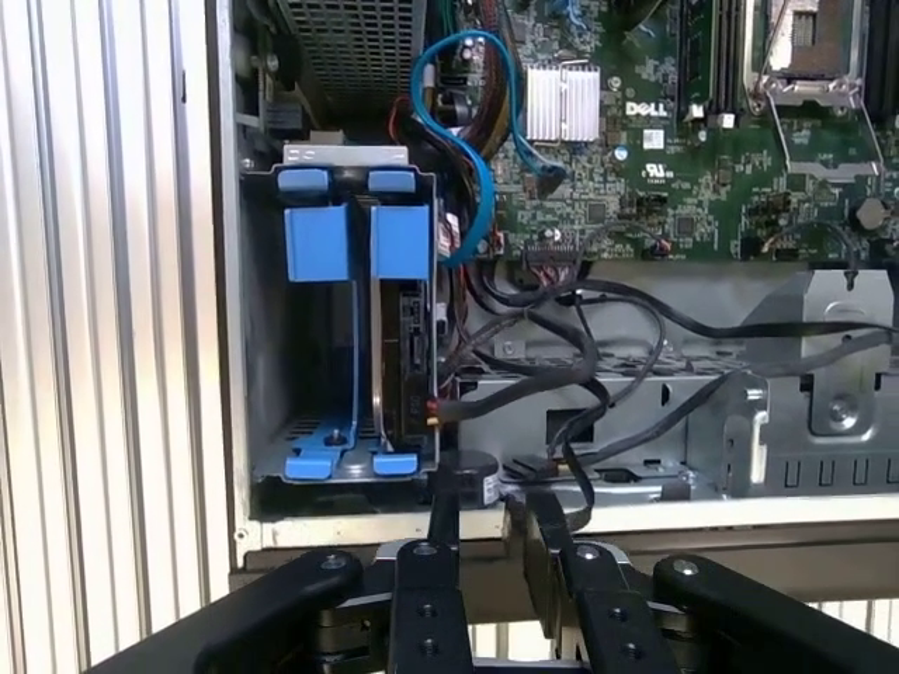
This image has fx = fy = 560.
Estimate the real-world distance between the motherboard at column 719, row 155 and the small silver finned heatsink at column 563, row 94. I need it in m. Somewhere around 0.107 meters.
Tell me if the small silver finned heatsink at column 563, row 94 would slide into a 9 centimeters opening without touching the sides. Yep.
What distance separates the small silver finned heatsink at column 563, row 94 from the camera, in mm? Close to 325 millimeters.
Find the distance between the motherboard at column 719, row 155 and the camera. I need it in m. The camera is 0.344 meters from the motherboard at column 719, row 155.
